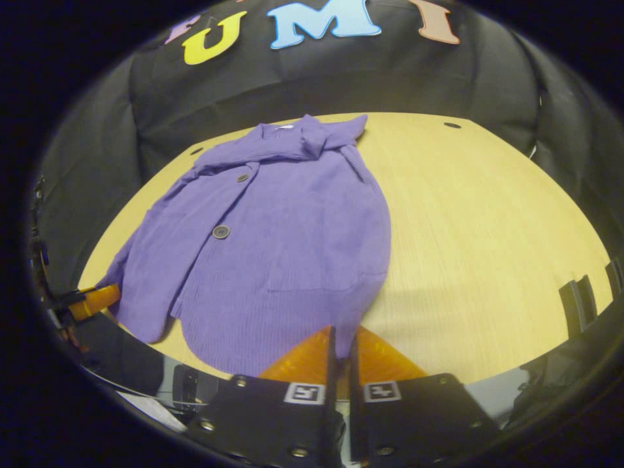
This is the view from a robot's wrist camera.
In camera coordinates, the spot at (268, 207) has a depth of 0.254 meters.
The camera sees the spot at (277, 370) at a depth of 0.085 meters.
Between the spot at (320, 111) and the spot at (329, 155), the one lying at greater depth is the spot at (320, 111).
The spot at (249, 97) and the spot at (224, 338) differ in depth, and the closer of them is the spot at (224, 338).
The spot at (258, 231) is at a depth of 0.228 meters.
